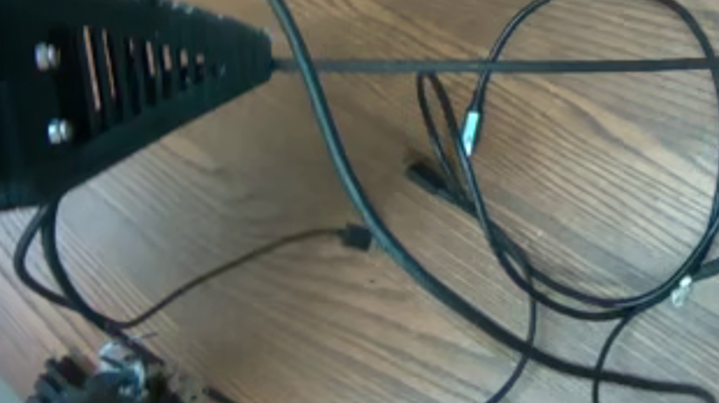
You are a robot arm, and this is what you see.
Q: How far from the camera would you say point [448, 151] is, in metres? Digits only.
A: 0.489
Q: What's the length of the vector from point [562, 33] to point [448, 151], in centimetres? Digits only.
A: 10.6
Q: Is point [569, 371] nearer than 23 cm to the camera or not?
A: no
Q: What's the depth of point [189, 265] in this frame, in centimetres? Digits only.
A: 60.2
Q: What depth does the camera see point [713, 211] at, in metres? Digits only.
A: 0.397
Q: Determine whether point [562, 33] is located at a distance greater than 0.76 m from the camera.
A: no
